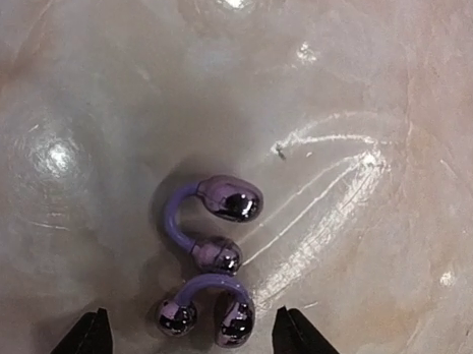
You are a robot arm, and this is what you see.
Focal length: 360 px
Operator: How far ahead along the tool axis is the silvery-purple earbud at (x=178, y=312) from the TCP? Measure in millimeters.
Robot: About 5 mm
